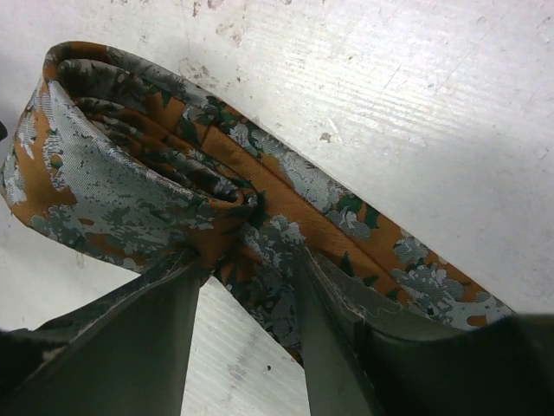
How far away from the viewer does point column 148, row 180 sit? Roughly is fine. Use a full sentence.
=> Point column 148, row 180 sits 11 cm from the camera.
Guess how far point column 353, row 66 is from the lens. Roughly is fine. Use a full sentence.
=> Point column 353, row 66 appears at a camera distance of 14 cm.
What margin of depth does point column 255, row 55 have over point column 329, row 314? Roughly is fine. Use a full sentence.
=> Point column 255, row 55 is farther from the camera than point column 329, row 314 by 7 cm.
